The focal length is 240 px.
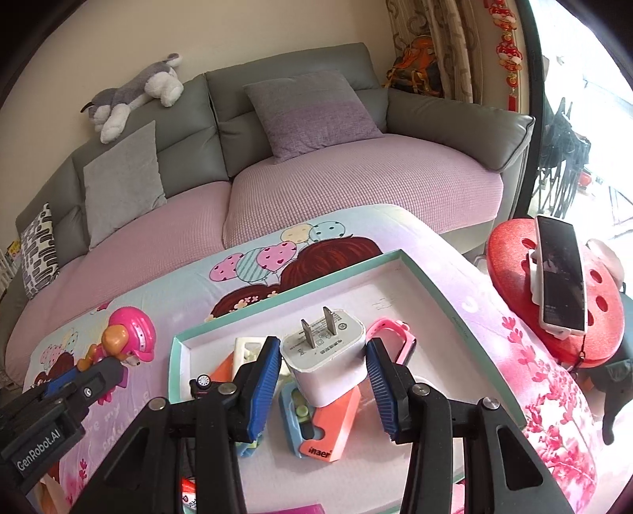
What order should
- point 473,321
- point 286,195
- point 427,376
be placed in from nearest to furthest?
point 427,376 < point 473,321 < point 286,195

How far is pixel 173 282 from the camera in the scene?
1.223 feet

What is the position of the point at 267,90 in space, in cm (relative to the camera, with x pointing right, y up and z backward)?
(-19.4, 68.9, -67.5)

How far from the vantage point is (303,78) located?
0.692 m

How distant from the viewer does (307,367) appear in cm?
10.7

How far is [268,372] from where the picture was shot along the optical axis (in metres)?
0.094

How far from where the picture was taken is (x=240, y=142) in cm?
79.4

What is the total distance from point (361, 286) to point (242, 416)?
22.8 cm

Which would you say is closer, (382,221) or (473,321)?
(473,321)

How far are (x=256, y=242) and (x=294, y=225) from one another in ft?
0.248

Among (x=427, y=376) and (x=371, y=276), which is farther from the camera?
(x=371, y=276)

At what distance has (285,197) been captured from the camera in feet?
1.677

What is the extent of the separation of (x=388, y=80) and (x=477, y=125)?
711 millimetres

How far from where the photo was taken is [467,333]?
0.616 ft

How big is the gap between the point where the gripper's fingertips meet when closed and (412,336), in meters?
0.115

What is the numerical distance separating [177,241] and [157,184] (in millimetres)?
421

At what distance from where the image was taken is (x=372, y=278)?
0.920 ft

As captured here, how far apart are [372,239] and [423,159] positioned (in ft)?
1.334

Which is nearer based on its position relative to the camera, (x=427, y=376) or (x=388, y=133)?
(x=427, y=376)

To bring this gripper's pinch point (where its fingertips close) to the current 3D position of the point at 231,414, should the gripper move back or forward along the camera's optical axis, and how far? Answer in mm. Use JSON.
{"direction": "back", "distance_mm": 61}

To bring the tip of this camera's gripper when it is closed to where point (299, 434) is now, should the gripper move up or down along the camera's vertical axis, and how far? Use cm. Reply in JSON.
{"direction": "down", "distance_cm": 8.8}

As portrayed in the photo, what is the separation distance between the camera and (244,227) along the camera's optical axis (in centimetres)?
49.4

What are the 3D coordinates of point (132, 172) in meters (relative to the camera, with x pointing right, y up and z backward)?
(-0.700, 0.398, -0.636)

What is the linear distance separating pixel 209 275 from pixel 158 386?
192 mm

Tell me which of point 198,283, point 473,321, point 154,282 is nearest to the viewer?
point 473,321

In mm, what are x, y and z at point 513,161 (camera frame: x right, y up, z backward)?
(598, 366, -512)

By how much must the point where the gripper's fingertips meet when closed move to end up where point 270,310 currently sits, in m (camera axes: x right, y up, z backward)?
(-0.057, 0.002, -0.138)
